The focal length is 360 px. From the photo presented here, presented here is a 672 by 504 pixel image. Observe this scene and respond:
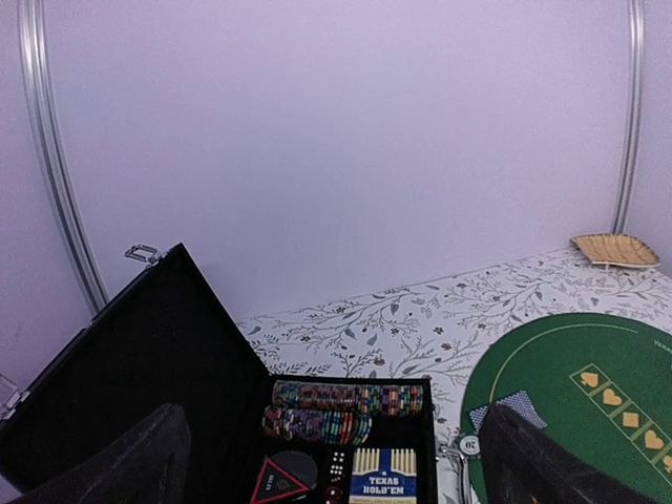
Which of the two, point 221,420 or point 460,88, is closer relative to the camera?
point 221,420

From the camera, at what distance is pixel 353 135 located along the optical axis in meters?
0.531

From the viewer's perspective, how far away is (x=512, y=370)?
0.441 meters

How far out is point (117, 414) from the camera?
0.232 metres

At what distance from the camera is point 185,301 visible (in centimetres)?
35.8

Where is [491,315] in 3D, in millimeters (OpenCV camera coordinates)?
(270, 116, 560)

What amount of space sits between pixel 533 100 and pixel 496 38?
14.4 centimetres

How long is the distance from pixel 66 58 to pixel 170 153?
232mm

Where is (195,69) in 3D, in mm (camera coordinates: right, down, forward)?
(-193, -250, 437)

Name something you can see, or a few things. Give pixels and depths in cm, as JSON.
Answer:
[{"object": "case", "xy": [126, 379], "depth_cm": 25.4}]

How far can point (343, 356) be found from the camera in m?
0.514

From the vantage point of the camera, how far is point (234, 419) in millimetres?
362

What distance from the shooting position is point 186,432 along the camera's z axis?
9.5 centimetres

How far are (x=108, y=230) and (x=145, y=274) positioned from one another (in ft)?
0.847

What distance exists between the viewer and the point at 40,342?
349mm

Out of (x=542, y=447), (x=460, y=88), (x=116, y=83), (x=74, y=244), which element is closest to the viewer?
(x=542, y=447)

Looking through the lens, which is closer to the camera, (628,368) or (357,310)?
(628,368)

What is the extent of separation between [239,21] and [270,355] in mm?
494
